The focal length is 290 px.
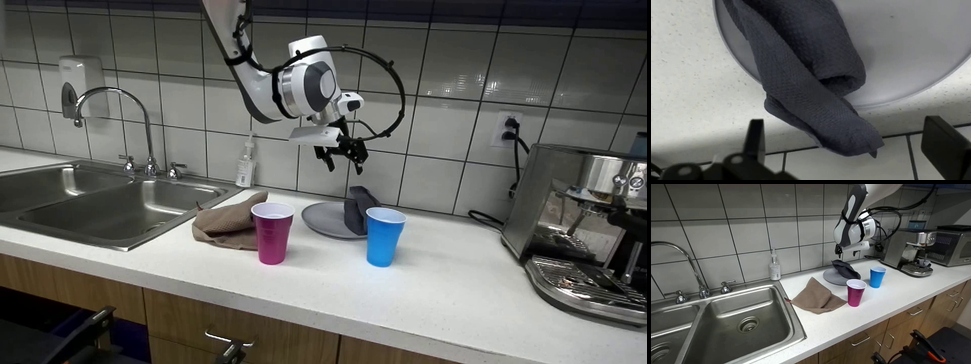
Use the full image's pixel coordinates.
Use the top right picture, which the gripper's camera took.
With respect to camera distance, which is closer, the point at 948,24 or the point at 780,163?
the point at 948,24

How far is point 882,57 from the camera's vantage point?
337 mm

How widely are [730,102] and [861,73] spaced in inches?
8.43

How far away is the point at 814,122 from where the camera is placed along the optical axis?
31.7 centimetres

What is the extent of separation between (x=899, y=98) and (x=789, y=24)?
0.18 m

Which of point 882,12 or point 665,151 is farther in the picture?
point 665,151

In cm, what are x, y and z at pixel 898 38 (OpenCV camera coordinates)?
(9.0, -5.4, 31.6)

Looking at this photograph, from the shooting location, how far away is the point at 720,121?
1.494 ft

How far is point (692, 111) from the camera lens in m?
0.44

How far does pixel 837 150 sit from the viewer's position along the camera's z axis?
334 millimetres

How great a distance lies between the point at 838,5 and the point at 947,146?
19.1 centimetres

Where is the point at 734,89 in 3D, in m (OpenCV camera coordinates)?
(-0.104, 0.000, 0.398)

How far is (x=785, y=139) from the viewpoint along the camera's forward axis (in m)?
0.48

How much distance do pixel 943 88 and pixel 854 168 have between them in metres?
0.17

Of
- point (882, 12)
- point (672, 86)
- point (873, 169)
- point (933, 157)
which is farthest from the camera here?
point (873, 169)

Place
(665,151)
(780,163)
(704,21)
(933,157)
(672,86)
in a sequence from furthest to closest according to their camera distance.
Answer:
(665,151), (780,163), (672,86), (704,21), (933,157)

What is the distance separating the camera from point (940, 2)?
28.5 cm

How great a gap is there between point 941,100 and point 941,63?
0.08 meters

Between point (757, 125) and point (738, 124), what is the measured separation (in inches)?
12.96

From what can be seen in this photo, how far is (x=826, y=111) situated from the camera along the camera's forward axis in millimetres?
301

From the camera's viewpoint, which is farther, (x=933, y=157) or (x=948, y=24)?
(x=948, y=24)

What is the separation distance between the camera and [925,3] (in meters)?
0.29

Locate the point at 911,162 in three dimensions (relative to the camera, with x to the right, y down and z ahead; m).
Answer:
(0.141, 0.102, 0.424)
